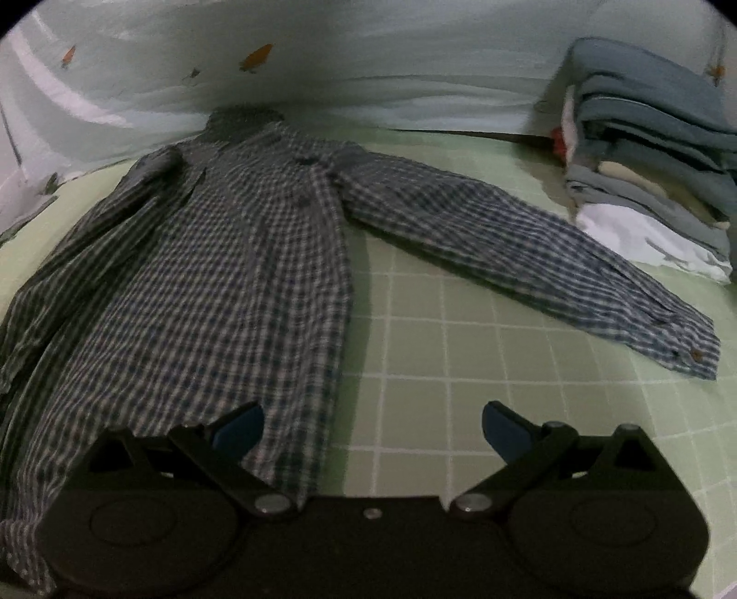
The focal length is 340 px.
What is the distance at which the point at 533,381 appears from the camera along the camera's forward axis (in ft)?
0.638

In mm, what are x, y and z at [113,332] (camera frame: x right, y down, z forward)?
(-202, 10, 211)

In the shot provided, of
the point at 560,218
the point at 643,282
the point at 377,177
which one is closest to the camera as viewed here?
the point at 643,282

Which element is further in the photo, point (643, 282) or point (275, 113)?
point (275, 113)

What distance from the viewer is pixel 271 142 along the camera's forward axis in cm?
43.4

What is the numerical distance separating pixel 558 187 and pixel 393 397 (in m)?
0.391

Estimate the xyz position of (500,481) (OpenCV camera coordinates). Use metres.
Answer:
(0.026, 0.033, 0.062)

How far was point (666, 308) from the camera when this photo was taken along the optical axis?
226 mm

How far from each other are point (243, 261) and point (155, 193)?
17.7cm

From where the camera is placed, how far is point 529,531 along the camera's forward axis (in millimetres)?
44

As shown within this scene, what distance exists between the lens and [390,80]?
1.377 feet

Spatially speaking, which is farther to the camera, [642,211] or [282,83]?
[282,83]

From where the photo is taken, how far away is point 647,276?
0.250 metres

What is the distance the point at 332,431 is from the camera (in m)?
0.173

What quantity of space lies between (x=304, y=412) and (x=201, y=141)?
539 mm

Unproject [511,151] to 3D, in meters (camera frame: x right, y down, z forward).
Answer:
(0.226, -0.275, 0.477)

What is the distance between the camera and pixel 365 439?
6.73 inches

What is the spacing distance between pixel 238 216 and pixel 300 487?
10.49 inches

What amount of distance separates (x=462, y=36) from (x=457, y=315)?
39.9cm

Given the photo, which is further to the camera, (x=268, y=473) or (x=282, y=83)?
(x=282, y=83)

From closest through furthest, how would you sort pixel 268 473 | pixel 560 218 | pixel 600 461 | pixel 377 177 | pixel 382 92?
pixel 600 461 < pixel 268 473 < pixel 560 218 < pixel 377 177 < pixel 382 92

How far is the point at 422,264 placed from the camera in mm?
268

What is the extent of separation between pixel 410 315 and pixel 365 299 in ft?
0.111
